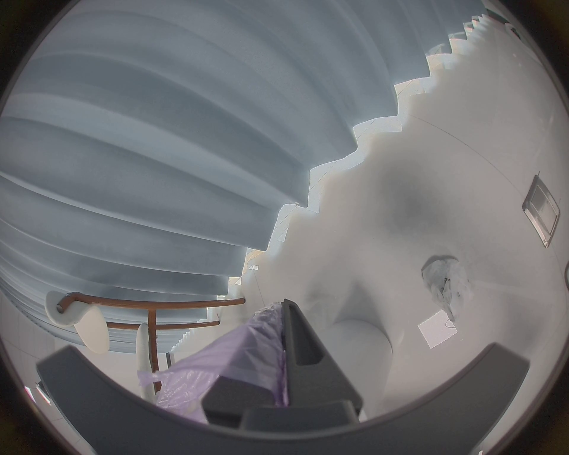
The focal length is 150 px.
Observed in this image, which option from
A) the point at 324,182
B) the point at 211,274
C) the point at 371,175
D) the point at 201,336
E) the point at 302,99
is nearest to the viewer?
the point at 302,99

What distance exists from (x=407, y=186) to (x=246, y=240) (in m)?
0.491

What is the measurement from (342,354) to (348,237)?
31.1 centimetres

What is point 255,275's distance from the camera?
25.19 inches

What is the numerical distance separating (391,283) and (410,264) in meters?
0.058

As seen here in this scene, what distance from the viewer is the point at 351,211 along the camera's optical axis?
1.320 feet

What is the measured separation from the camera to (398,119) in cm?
33.0

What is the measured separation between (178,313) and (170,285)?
14.30 inches

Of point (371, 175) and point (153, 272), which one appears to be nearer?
point (371, 175)

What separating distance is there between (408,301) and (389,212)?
20.7cm

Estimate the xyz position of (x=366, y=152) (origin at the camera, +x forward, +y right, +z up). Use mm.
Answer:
(396, 245, 226)

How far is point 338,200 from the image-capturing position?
1.438 ft

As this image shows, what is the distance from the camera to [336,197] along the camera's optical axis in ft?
1.464

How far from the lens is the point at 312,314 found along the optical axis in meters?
0.411

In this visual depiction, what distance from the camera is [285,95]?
0.246m

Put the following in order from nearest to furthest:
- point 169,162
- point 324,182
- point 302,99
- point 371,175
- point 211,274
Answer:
point 302,99, point 169,162, point 371,175, point 324,182, point 211,274

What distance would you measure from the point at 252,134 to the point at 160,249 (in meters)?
0.458

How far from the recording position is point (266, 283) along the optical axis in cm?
58.2

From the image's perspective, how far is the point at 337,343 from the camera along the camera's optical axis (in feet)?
1.077

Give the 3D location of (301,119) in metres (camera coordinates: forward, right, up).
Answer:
(0.307, 0.040, 0.248)

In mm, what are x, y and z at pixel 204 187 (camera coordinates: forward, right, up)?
(384, -217, 111)

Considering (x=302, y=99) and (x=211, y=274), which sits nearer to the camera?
(x=302, y=99)

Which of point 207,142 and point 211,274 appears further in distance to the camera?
point 211,274
